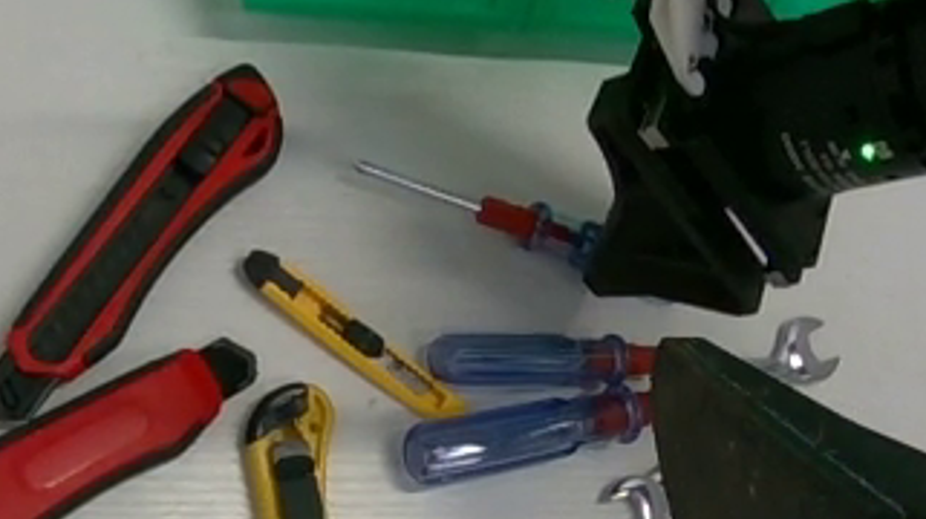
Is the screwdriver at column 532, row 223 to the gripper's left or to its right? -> right
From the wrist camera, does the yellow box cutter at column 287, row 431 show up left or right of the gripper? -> left
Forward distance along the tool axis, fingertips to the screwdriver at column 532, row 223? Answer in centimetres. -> 21.0
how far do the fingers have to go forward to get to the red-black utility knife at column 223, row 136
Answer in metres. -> 0.207
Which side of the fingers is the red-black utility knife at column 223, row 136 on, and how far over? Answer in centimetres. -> 4.3 left
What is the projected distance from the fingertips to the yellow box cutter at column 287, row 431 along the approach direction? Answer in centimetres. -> 11.5
